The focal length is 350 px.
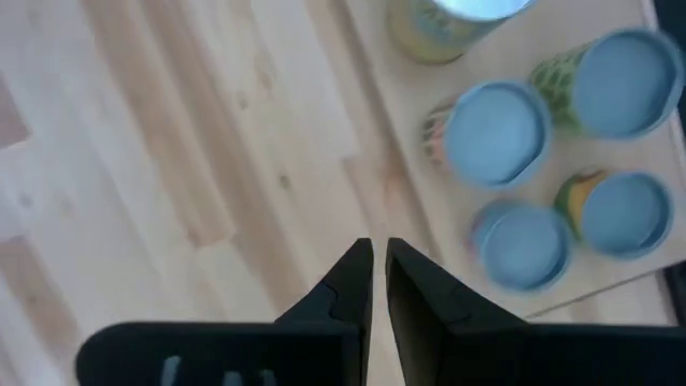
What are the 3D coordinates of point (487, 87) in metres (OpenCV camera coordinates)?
(0.083, -0.063, 0.204)

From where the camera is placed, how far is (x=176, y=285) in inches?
12.81

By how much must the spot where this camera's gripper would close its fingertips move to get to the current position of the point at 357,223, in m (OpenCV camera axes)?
(0.000, 0.007, 0.212)

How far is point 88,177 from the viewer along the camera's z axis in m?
0.309

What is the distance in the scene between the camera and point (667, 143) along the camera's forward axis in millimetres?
269

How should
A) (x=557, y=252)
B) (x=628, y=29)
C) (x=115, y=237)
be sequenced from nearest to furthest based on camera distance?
(x=628, y=29) → (x=557, y=252) → (x=115, y=237)

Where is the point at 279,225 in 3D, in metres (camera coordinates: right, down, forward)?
(-0.061, 0.028, 0.320)

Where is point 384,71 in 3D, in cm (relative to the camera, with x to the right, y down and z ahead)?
(2.8, -9.2, 25.8)

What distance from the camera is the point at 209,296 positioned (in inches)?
12.91

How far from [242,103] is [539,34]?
240 millimetres

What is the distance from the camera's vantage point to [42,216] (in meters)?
0.313

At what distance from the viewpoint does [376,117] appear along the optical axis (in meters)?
0.307

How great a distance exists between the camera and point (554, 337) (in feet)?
0.116

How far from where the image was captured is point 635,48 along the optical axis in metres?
0.202

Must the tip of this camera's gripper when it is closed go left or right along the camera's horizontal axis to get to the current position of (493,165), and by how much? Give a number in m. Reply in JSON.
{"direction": "right", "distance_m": 0.079}

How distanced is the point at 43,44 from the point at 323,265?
30.5cm

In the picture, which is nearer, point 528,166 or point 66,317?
point 528,166

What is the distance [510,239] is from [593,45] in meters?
0.131

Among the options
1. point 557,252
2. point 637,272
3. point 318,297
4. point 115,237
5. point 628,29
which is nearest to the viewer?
point 318,297

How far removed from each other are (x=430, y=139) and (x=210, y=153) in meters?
0.189

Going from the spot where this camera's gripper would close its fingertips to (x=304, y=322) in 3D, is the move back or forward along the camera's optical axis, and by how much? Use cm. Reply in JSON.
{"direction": "back", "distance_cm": 5.0}

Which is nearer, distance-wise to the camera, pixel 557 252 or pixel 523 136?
pixel 523 136

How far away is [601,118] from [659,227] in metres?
0.099

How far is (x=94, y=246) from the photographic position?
12.53 inches

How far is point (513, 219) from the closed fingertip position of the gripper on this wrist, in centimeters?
17.6

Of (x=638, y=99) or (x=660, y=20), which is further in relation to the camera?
(x=660, y=20)

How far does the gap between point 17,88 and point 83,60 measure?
6.2cm
